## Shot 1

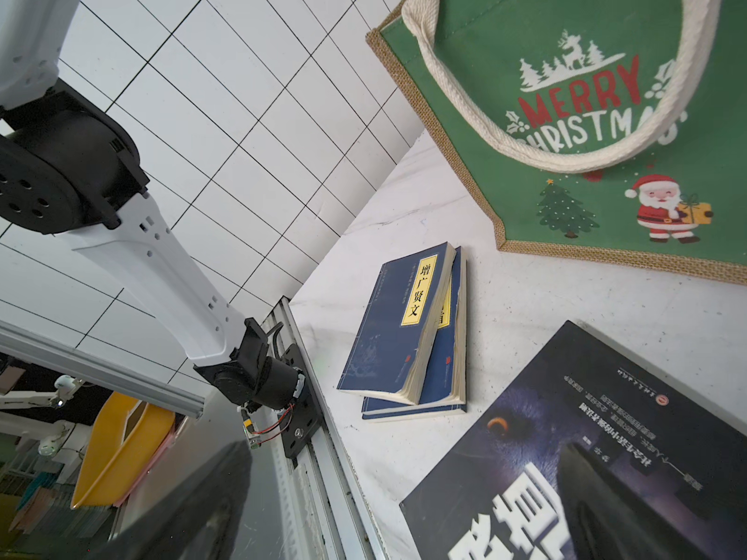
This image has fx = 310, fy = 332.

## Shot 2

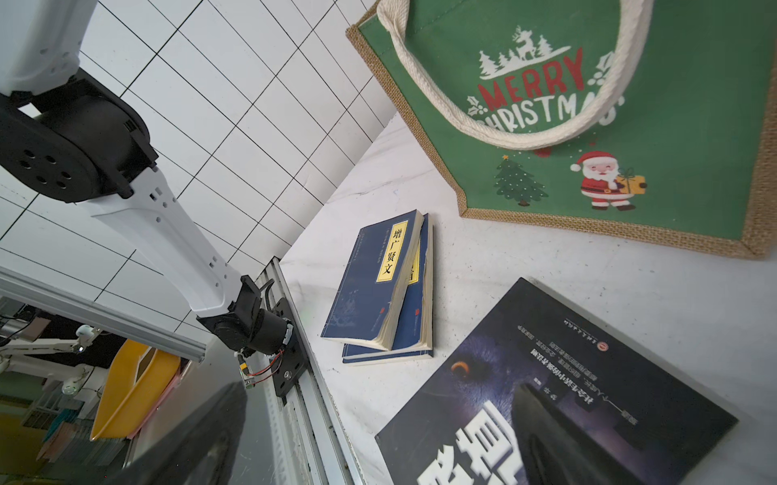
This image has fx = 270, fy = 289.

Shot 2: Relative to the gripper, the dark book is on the right.
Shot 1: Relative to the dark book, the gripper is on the left.
